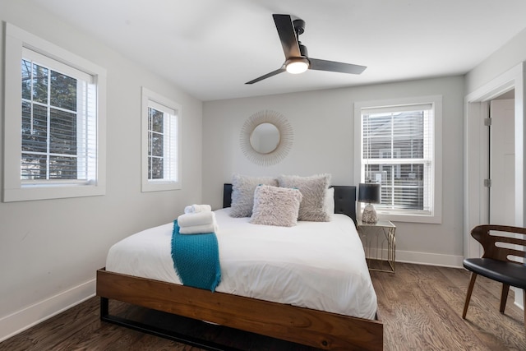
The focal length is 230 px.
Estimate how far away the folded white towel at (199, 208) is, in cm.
211.5
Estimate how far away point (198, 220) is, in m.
1.793
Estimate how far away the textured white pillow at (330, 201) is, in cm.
285.1
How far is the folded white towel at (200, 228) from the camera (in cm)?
177.6
